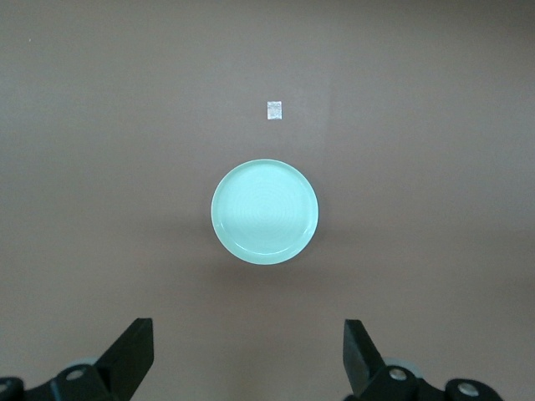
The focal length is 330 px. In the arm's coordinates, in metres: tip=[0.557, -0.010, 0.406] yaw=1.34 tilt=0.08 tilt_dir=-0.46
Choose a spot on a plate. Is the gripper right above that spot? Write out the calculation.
Plate: pixel (264, 202)
Going straight down, the gripper lands at: (268, 200)
Gap right in the image ≈ -0.008 m
Gap up in the image ≈ -0.003 m
Image right, in the arm's axes = (cos(yaw), sin(yaw)) = (cos(1.34), sin(1.34)) = (0.229, 0.973)
Image up, in the arm's axes = (-sin(yaw), cos(yaw)) = (-0.973, 0.229)
Move = gap right * image right + gap up * image up = -0.008 * (0.229, 0.973) + (-0.003) * (-0.973, 0.229) = (0.001, -0.008) m
Goal = tip + move = (0.557, -0.010) + (0.001, -0.008) = (0.558, -0.018) m
Length of the move = sqrt(0.001^2 + (-0.008)^2) = 0.008 m
Lined up (within 0.02 m)? 0.008 < 0.02, so yes
